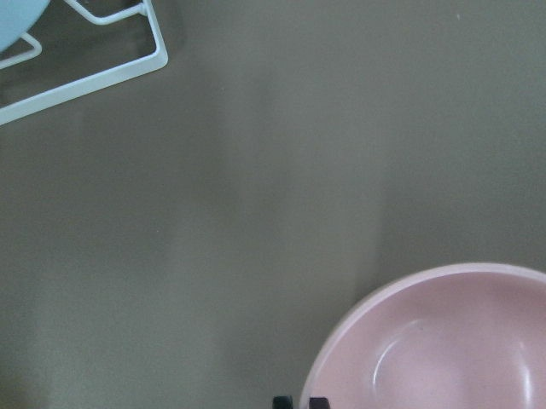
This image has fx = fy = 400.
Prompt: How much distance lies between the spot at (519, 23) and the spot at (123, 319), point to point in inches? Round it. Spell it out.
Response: ten inches

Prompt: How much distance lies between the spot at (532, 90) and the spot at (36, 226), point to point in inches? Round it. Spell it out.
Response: ten inches

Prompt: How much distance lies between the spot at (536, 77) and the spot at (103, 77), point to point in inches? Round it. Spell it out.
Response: nine inches

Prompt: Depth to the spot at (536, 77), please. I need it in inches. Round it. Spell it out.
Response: eight inches

